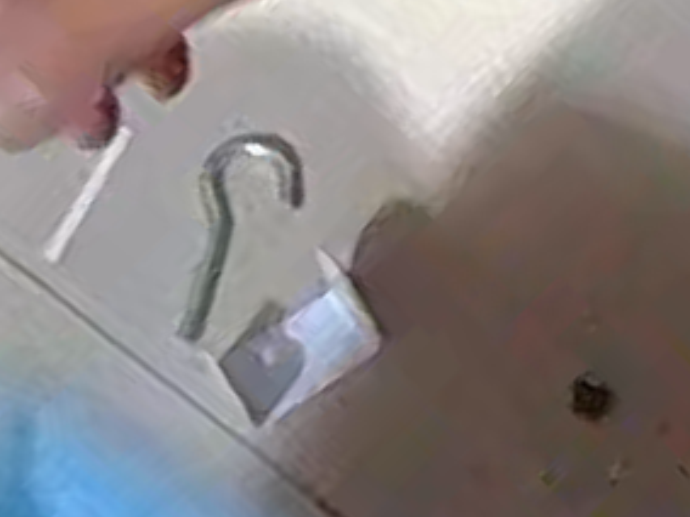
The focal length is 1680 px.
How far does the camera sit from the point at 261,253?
0.524 metres

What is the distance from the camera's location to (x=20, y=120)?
29.5 centimetres

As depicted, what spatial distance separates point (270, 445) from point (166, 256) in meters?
0.067

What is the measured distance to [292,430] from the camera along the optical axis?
19.98 inches

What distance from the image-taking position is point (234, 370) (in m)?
0.515

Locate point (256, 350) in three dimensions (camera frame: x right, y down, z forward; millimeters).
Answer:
(-26, 27, 516)

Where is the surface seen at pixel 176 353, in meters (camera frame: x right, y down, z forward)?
(-0.049, 0.028, 0.516)

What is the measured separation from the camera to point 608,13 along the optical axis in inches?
21.82

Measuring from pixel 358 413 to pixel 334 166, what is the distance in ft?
0.256

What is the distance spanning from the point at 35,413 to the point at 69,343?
0.89 inches

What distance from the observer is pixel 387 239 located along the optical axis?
529mm

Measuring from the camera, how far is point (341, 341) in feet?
1.687

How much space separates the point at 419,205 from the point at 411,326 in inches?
1.54

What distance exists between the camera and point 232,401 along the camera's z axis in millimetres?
512

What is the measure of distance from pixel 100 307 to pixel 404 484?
10.5 cm

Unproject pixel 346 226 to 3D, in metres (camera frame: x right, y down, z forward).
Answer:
(0.001, -0.010, 0.527)

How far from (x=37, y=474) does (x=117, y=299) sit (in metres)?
0.056

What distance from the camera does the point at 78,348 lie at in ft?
1.706
